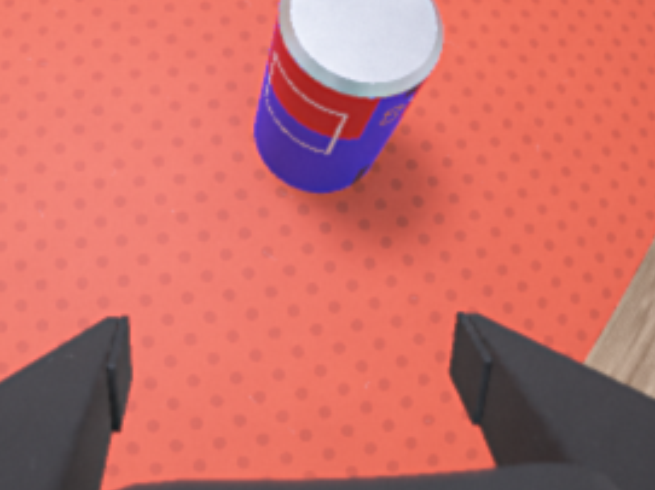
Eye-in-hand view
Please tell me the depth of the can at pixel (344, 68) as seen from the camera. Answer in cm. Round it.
28 cm.
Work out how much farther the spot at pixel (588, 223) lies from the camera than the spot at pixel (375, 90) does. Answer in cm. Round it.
14 cm.
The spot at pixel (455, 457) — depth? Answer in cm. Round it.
37 cm.
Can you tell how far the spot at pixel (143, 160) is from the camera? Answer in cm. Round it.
38 cm.
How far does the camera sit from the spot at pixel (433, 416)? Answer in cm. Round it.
38 cm.
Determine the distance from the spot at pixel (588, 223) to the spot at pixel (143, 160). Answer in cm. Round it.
24 cm.
